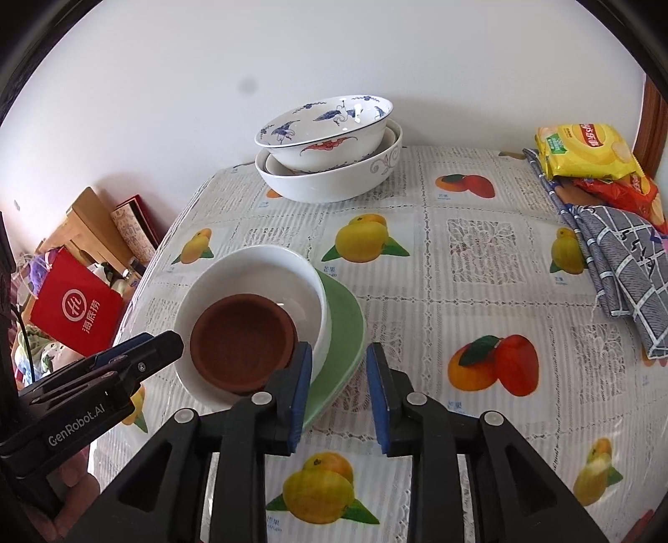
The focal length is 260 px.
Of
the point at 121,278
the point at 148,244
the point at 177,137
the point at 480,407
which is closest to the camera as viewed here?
the point at 480,407

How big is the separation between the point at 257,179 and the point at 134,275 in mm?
458

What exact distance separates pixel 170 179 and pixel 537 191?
75.5 centimetres

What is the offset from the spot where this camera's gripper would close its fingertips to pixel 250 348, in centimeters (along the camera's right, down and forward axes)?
(-6.0, 0.5, 3.1)

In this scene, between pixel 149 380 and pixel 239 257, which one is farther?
pixel 149 380

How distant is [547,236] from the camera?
22.3 centimetres

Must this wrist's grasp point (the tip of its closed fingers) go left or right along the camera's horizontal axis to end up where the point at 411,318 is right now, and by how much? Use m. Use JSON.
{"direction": "right", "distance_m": 0.061}

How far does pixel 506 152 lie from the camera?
33.3 centimetres

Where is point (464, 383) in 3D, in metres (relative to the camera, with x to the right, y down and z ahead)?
(0.097, 0.077, 0.173)

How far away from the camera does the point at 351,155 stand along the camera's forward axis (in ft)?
0.847

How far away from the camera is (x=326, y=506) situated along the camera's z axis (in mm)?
140

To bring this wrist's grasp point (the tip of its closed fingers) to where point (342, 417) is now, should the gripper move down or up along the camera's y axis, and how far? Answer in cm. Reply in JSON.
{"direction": "down", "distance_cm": 6.5}

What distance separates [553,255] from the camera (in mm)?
211

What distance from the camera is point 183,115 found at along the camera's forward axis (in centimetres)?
36.9

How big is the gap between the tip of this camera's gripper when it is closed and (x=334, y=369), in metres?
0.038

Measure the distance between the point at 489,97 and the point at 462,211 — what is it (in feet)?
0.793

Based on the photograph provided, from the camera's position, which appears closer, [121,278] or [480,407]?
[480,407]

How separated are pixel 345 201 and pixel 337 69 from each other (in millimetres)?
231

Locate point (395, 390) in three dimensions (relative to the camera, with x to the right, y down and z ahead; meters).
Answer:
(0.019, 0.036, 0.082)

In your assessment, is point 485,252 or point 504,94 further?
point 504,94

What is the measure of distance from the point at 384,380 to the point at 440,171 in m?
0.333

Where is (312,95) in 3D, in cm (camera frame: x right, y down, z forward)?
(-4.5, -31.4, 34.0)

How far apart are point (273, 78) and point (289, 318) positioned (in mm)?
404

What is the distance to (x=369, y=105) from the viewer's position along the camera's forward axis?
0.302 meters

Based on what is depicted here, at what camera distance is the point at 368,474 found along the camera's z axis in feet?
0.493

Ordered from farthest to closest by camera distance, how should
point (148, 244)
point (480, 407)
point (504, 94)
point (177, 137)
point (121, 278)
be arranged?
point (121, 278), point (148, 244), point (177, 137), point (504, 94), point (480, 407)

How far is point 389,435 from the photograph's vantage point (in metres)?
0.067
